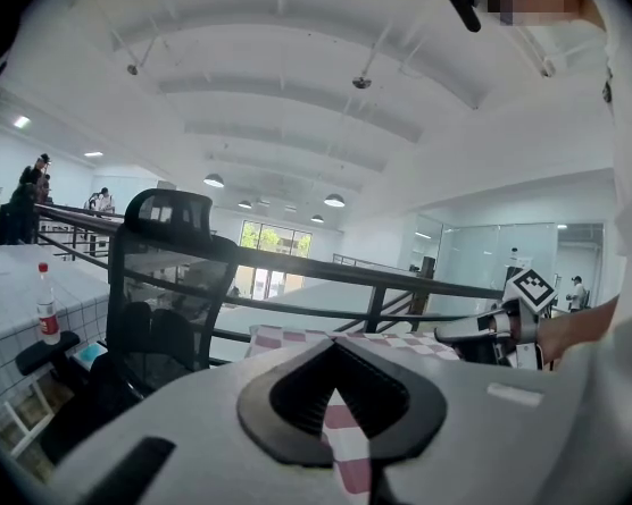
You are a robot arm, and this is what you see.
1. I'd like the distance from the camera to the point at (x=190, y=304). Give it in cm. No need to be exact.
The camera is 51 centimeters from the point at (x=190, y=304).
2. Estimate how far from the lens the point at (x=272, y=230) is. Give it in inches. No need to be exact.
Estimated at 220 inches.
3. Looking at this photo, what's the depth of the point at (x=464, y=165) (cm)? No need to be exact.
About 191 centimeters.
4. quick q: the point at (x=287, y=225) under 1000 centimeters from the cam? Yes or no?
yes
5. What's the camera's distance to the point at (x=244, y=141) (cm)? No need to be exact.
Approximately 387 centimeters.
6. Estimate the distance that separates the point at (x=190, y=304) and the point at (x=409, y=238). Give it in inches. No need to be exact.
Around 160 inches.
